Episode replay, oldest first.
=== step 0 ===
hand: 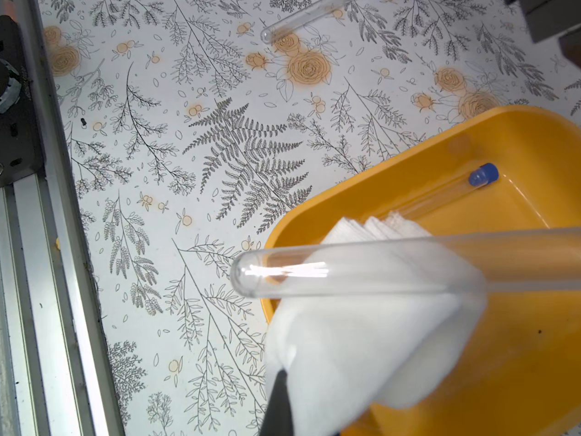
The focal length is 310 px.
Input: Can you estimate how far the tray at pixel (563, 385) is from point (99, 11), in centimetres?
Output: 51.9
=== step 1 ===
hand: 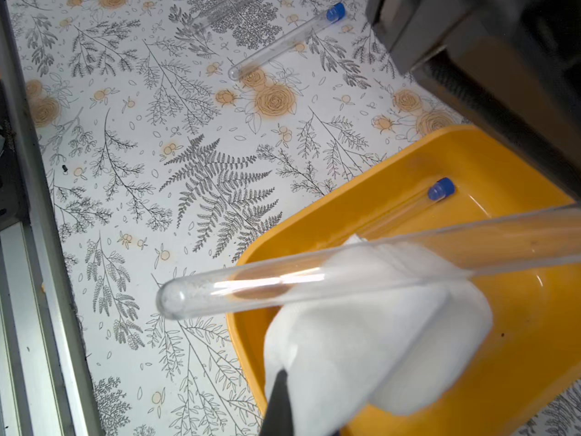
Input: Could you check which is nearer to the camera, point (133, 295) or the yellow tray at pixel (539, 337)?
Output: yellow tray at pixel (539, 337)
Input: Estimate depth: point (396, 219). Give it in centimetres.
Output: 27.5
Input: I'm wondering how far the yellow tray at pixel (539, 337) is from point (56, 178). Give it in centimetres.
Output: 45.2
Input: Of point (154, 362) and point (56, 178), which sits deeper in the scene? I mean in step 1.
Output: point (56, 178)
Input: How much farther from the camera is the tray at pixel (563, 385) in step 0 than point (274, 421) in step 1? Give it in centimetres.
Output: 10.7
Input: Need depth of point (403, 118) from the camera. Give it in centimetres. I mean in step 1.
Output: 31.8
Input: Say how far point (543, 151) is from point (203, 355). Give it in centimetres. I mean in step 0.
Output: 29.6
